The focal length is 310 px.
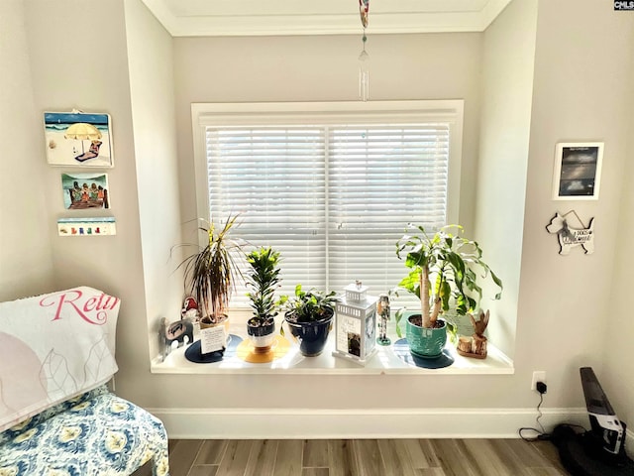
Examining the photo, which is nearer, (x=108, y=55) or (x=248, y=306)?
(x=108, y=55)

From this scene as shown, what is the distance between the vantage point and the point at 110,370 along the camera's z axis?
1.45 meters

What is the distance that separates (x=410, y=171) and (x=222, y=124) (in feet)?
4.32

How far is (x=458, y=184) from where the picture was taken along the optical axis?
6.91ft

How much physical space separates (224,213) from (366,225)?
39.7 inches

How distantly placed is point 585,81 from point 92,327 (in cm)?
270

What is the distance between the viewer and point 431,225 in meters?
2.16

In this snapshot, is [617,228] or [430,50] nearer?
[617,228]

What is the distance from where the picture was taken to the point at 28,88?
1.48 metres

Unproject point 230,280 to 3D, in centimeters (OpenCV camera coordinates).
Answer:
(-55, 27, 195)

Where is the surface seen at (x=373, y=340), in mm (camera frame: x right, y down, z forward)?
(343, 618, 1847)

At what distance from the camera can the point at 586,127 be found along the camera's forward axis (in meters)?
1.59

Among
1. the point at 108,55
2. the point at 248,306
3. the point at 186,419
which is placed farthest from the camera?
the point at 248,306

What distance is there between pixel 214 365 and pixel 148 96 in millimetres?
1551

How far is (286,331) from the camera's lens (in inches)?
84.8

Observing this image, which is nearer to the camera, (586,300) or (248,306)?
(586,300)

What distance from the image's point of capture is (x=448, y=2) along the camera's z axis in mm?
1781

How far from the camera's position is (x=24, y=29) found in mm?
1467

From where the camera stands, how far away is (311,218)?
2.17 m

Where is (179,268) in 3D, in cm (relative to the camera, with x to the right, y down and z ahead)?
(-95, 21, 211)

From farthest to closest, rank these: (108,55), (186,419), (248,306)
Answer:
(248,306) > (186,419) > (108,55)

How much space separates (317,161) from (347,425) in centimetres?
167

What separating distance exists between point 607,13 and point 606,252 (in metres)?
1.19
